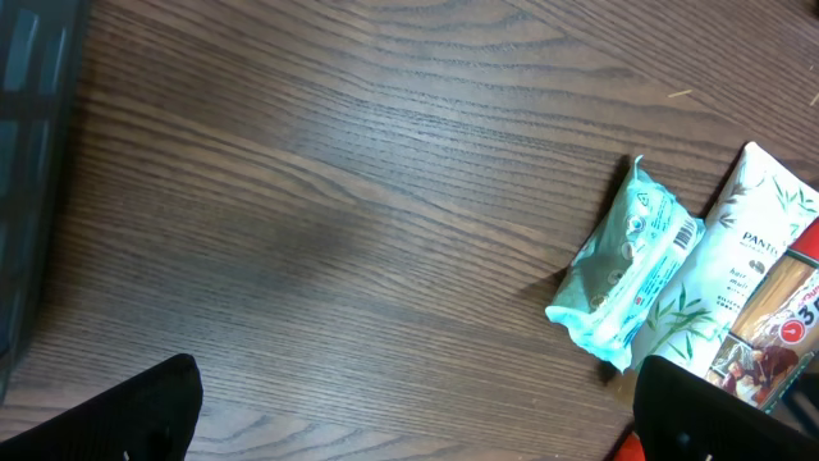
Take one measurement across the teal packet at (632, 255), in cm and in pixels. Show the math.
Physical span ≈ 11.6 cm
Edges: (581, 346), (668, 193)
Apparent span = √((668 − 581)² + (346 − 193)²) = 176 px
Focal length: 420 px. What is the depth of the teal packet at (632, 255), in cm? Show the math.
Depth = focal length × physical span / apparent span = 420 × 11.6 / 176 = 27.7 cm
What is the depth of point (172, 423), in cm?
8.2
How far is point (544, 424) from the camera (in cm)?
31.8
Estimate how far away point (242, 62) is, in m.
0.216
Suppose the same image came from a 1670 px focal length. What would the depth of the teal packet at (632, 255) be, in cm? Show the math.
Depth = focal length × physical span / apparent span = 1670 × 11.6 / 176 = 110.1 cm
